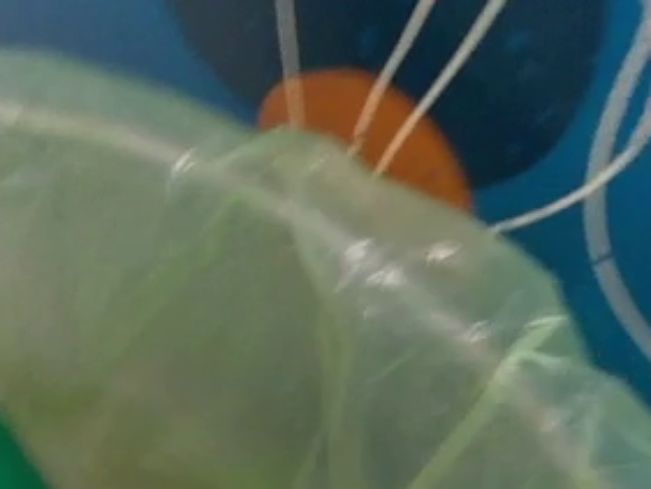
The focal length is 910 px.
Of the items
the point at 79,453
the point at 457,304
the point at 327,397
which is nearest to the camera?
the point at 457,304

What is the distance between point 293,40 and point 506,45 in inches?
1.93

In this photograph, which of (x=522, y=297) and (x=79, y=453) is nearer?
(x=522, y=297)

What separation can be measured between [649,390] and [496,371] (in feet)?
0.136

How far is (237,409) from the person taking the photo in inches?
7.59

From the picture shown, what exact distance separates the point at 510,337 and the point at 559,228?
0.027 metres

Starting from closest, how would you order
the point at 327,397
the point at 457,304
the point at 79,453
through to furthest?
the point at 457,304, the point at 327,397, the point at 79,453

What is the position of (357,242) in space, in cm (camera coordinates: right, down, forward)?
(0.6, 0.0, 15.4)

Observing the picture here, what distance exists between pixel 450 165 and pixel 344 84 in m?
0.027

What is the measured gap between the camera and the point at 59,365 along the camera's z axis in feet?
0.651

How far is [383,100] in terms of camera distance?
17.3cm

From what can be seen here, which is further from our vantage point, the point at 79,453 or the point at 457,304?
the point at 79,453

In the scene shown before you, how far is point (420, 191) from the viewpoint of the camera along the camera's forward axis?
178mm

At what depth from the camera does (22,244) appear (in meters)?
0.179

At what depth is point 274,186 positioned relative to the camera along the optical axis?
159 mm

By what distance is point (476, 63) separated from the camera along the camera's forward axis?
0.154 metres

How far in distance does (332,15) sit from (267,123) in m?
0.036

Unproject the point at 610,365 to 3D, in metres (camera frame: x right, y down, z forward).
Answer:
(0.054, 0.023, 0.168)

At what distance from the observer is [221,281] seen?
0.571 feet

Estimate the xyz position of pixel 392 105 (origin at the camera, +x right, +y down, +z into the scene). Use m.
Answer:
(0.013, -0.026, 0.172)

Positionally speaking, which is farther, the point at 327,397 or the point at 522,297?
the point at 327,397

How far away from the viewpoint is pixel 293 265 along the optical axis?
0.163 meters
